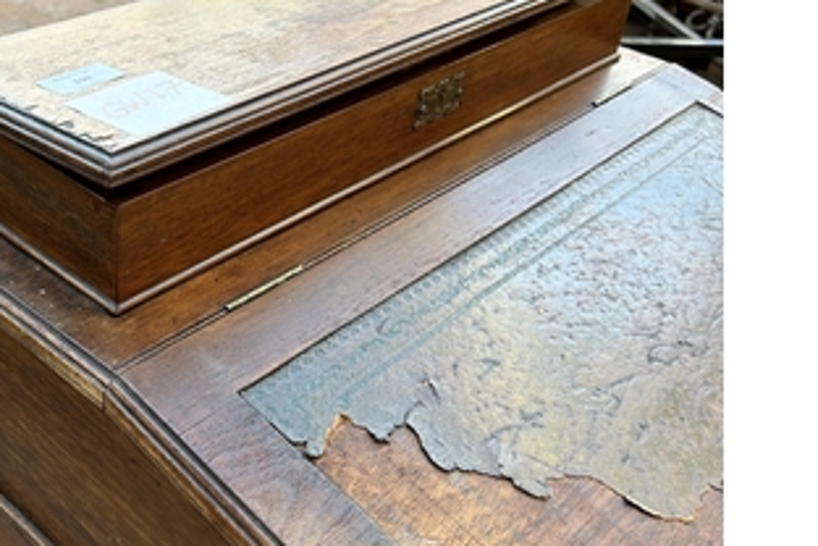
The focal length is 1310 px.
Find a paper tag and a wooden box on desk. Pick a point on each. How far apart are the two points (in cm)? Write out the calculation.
Paper tag: pixel (150, 103), depth ≈ 69.9 cm
Wooden box on desk: pixel (263, 93), depth ≈ 71.7 cm
Difference in the image plane ≈ 6.1 cm
Depth difference = 71.7 - 69.9 = 1.8 cm
Straight-line distance = √(difference in the image plane² + depth difference²) = √(6.1² + 1.8²) = 6.4 cm
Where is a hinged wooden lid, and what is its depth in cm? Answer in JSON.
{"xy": [258, 45], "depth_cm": 77.8}
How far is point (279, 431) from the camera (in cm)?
64.3
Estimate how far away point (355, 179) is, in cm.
80.0
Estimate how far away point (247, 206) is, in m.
0.735
